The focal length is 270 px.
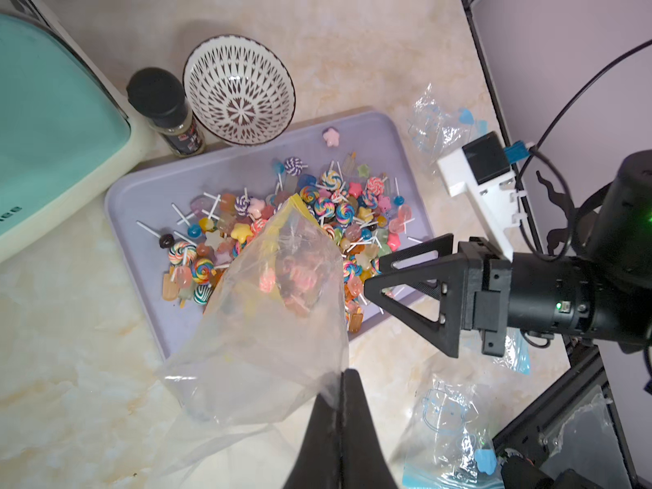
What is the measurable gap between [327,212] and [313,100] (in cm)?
15.3

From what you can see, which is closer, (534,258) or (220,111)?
(534,258)

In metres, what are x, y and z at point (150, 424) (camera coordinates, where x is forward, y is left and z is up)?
(0.300, 0.184, -0.177)

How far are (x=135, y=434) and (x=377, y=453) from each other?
1.118ft

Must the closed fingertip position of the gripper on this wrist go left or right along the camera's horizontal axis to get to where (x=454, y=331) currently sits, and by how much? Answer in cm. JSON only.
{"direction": "right", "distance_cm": 8.9}

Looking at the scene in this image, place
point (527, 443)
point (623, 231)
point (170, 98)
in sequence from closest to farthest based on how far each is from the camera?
point (623, 231)
point (170, 98)
point (527, 443)

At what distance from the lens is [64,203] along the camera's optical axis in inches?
10.30

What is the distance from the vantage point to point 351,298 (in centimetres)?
37.4

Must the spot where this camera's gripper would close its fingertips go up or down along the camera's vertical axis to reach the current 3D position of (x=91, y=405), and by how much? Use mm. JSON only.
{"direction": "down", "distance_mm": 102}

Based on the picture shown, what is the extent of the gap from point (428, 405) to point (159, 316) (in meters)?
0.374

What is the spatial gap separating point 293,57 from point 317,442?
1.396ft

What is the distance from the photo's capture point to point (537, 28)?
1.578ft

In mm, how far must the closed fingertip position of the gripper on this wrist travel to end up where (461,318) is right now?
130

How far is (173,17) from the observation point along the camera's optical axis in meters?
0.330

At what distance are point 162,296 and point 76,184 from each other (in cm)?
12.6

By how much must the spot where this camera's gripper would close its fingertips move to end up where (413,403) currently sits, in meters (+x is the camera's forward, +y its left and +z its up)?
(0.305, -0.125, -0.169)

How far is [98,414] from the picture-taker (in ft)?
0.940

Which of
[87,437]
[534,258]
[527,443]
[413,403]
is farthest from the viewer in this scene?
[527,443]

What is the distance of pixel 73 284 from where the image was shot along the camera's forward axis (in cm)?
28.6

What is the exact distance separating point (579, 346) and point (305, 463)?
28.87 inches

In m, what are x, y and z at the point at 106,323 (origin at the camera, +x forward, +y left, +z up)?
(0.292, 0.226, -0.076)

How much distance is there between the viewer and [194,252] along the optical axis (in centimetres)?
31.7

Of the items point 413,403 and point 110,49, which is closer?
point 110,49

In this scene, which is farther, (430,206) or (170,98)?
(430,206)

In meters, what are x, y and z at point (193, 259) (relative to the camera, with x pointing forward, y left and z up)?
(0.316, 0.149, -0.015)

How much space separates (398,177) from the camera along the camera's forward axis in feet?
1.368

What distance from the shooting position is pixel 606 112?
1.410ft
